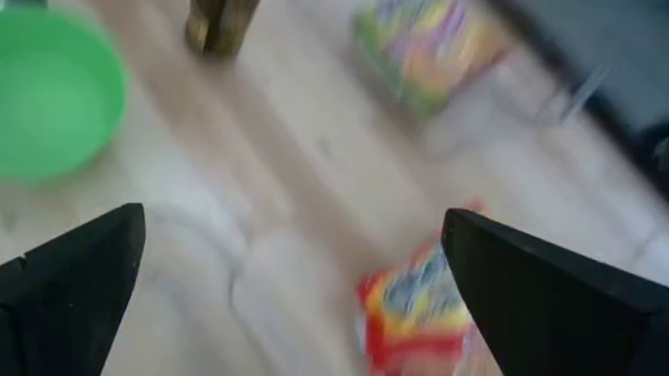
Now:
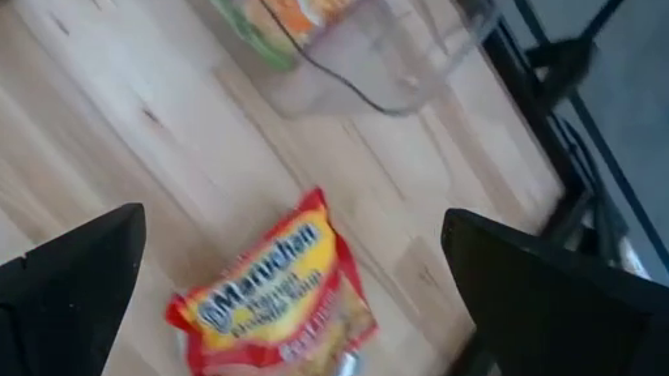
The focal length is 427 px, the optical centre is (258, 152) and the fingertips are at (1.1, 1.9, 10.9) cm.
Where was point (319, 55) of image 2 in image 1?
[453, 111]
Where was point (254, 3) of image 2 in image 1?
[407, 65]
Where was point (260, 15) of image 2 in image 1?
[411, 73]
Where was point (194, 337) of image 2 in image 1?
[375, 324]
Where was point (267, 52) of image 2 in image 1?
[415, 103]
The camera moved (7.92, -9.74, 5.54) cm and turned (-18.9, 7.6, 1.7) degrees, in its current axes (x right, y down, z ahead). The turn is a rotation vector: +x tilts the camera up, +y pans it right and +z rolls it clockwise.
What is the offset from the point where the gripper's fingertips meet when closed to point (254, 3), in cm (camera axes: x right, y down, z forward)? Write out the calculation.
In image 1: (407, 65)
Lens distortion: small
With the camera's turn undone = (407, 65) rotated by (18.9, -7.6, -1.7) degrees = (356, -96)
Shift in x = 356 - 254 = 102 px
Pixels from centre = 356 - 258 = 98 px
Depth = (focal length * move right - pixels from centre * move ahead) / shift = (427 * 7.92 - 98 * 5.54) / 102 = (3381.84 - 542.92) / 102 = 2838.92 / 102 = 27.8 cm
Right of the camera = (x - centre x) * depth / focal length = (254 - 258) * 27.8 / 427 = -0.3 cm
Down from the camera = (y - centre y) * depth / focal length = (3 - 152) * 27.8 / 427 = -9.7 cm
From the fingertips = (right, down, depth) - fingertips = (-0.3, -9.7, 27.8) - (1.1, 1.9, 10.9) = (-1.4, -11.6, 16.9) cm
Is that point where the fingertips would close? no
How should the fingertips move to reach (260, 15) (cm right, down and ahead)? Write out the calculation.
In image 1: (411, 73)
Lens distortion: small
With the camera's turn undone = (411, 73) rotated by (18.9, -7.6, -1.7) degrees = (359, -86)
Shift in y = -86 - 15 = -101 px
Pixels from centre = -86 - 152 = -238 px
Depth = (focal length * move down - pixels from centre * move ahead) / shift = (427 * (-9.74) - (-238) * 5.54) / (-101) = (-4158.98 - (-1318.52)) / (-101) = -2840.46 / (-101) = 28.1 cm
Right of the camera = (x - centre x) * depth / focal length = (260 - 258) * 28.1 / 427 = 0.1 cm
Down from the camera = (y - centre y) * depth / focal length = (15 - 152) * 28.1 / 427 = -9.0 cm
From the fingertips = (right, down, depth) - fingertips = (0.1, -9.0, 28.1) - (1.1, 1.9, 10.9) = (-1.0, -10.9, 17.2) cm
Is that point where the fingertips would close? no
